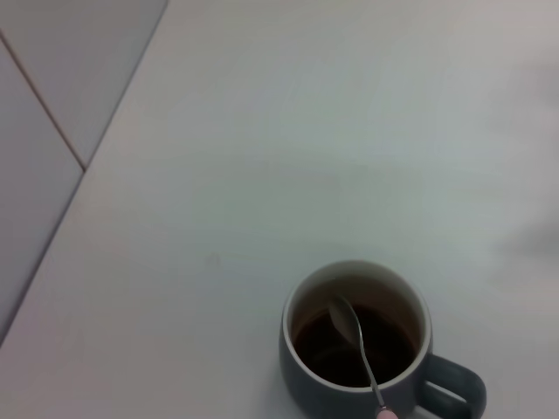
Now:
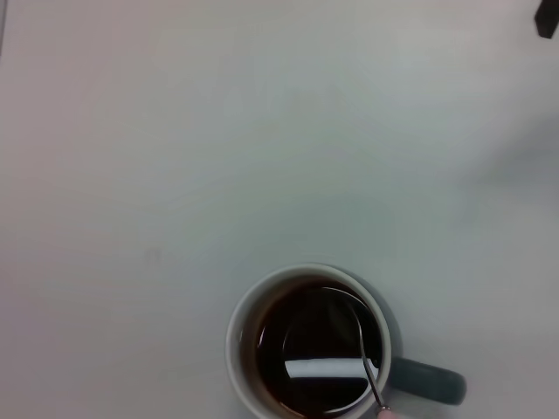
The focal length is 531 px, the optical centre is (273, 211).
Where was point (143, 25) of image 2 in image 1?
[249, 94]
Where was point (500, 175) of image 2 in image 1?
[529, 259]
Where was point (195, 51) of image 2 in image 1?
[286, 120]
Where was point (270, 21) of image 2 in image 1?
[352, 111]
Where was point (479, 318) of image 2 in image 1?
[498, 372]
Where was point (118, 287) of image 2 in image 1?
[176, 282]
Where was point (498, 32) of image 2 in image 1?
[538, 154]
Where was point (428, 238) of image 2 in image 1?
[460, 297]
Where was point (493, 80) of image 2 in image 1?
[530, 188]
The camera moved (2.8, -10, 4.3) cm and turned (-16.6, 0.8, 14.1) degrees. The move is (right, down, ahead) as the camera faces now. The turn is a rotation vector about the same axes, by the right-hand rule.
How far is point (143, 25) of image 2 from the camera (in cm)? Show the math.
Same point in image 1: (249, 94)
Lens distortion: small
With the camera's turn undone = (249, 94) rotated by (16.6, -0.8, -14.1) degrees = (187, -70)
Parallax in y = -70 - 25 = -95 px
Pixels from centre = -70 - 211 = -281 px
Depth = (focal length * move down - pixels from centre * move ahead) / parallax = (531 * (-10) - (-281) * 4.3) / (-95) = (-5310 - (-1208.3)) / (-95) = -4101.7 / (-95) = 43.2 cm
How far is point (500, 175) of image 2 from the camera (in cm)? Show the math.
Same point in image 1: (529, 259)
Lens distortion: small
With the camera's turn undone = (529, 259) rotated by (16.6, -0.8, -14.1) degrees = (513, 40)
Parallax in y = 40 - 175 = -135 px
Pixels from centre = 40 - 211 = -171 px
Depth = (focal length * move down - pixels from centre * move ahead) / parallax = (531 * (-10) - (-171) * 4.3) / (-135) = (-5310 - (-735.3)) / (-135) = -4574.7 / (-135) = 33.9 cm
